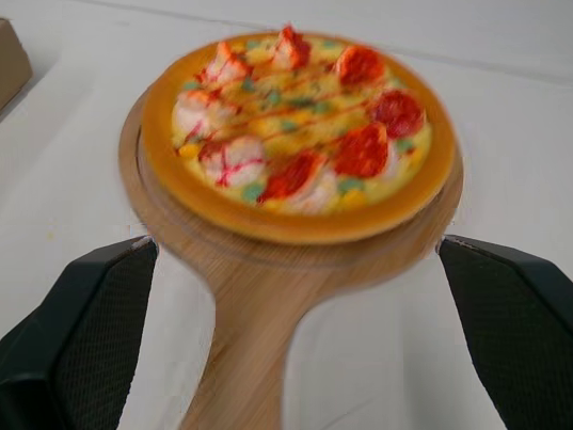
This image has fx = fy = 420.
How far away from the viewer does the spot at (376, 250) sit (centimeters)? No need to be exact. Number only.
20

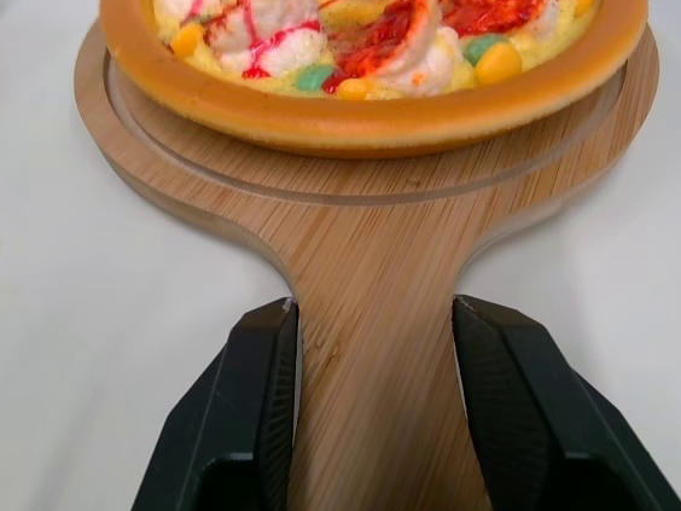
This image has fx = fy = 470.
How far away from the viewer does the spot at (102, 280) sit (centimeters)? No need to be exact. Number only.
12

